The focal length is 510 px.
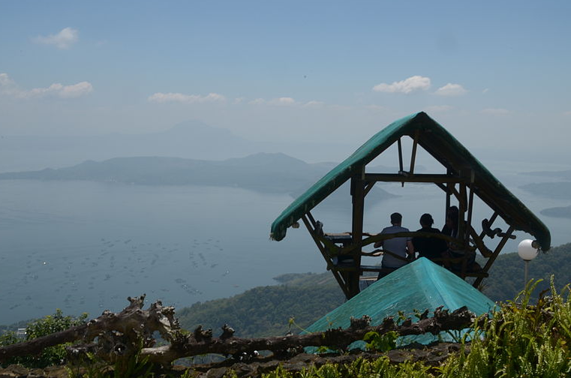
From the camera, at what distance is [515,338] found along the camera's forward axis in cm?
308

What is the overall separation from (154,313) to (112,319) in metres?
0.30

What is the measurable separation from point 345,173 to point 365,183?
964 mm

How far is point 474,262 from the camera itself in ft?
35.6

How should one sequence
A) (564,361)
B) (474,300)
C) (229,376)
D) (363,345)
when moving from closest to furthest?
(564,361)
(229,376)
(363,345)
(474,300)

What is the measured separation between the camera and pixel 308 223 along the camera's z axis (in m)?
11.2

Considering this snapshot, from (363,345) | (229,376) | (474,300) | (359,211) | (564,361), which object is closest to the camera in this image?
(564,361)

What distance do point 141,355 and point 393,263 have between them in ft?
25.3

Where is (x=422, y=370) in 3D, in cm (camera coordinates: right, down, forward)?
(89, 118, 328)

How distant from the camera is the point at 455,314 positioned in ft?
13.5

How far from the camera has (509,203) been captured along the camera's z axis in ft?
33.5

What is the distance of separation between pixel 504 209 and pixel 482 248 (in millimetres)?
962

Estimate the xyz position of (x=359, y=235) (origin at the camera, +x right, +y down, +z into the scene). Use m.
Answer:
(1.50, 0.94, 10.40)

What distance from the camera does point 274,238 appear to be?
9393 mm

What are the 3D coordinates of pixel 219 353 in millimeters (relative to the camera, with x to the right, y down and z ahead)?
(-481, 1202, 3722)

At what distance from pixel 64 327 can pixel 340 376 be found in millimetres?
17878

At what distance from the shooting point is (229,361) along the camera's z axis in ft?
12.5

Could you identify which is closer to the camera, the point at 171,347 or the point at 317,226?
the point at 171,347

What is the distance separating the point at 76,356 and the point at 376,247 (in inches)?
313

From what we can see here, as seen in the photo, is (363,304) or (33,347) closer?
(33,347)

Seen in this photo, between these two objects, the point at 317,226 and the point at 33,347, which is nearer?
the point at 33,347

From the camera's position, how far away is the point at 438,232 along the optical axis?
34.0 feet

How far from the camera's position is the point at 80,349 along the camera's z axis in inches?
140
